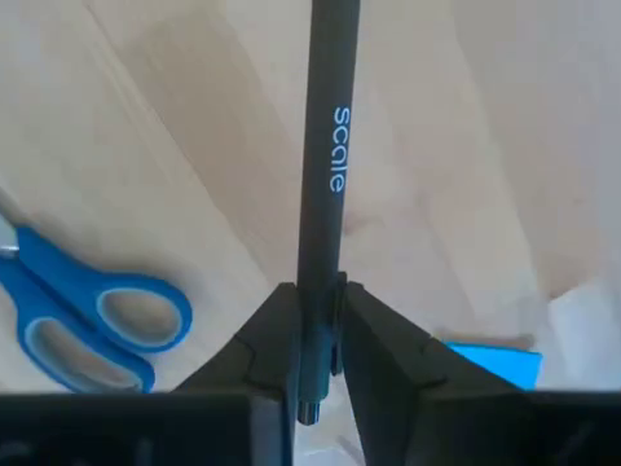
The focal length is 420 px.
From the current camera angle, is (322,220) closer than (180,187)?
Yes

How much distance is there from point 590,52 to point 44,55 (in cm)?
25.6

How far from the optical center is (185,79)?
17.5 cm

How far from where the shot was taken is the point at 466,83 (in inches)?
8.16

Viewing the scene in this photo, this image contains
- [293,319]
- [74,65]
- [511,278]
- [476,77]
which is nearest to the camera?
[293,319]

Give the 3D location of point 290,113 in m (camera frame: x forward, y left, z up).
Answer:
(0.190, 0.009, 0.054)

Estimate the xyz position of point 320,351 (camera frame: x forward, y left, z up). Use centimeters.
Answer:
(9.7, -0.2, -2.7)

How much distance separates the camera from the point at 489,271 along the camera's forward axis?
0.247m

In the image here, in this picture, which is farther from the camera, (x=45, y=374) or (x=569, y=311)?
(x=569, y=311)

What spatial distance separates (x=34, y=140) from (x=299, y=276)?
0.141m

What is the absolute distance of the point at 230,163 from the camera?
7.49 inches

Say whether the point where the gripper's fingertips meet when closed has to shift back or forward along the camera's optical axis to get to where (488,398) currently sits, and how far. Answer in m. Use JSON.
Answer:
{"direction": "back", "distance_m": 0.067}

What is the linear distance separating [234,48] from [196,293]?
0.377ft

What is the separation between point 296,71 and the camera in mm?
185

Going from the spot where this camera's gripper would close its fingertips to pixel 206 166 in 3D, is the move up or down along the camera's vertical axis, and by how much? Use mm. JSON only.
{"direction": "up", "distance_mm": 48}

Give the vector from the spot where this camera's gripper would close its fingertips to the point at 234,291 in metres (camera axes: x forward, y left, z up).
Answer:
(0.101, 0.043, -0.012)

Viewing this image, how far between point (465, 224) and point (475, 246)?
0.016m

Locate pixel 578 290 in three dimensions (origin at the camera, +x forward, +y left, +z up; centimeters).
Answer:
(27.0, -16.7, -3.6)

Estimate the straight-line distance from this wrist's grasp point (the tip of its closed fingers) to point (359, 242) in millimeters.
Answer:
113

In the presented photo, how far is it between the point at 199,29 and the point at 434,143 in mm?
122

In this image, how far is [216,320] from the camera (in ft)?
0.699

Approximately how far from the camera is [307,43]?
0.599 ft

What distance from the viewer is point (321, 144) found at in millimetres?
84

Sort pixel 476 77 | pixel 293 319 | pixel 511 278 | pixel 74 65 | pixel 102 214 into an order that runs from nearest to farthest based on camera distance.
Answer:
1. pixel 293 319
2. pixel 74 65
3. pixel 102 214
4. pixel 476 77
5. pixel 511 278

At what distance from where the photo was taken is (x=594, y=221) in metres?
0.255

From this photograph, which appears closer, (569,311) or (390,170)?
(390,170)

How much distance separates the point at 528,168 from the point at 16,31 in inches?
9.74
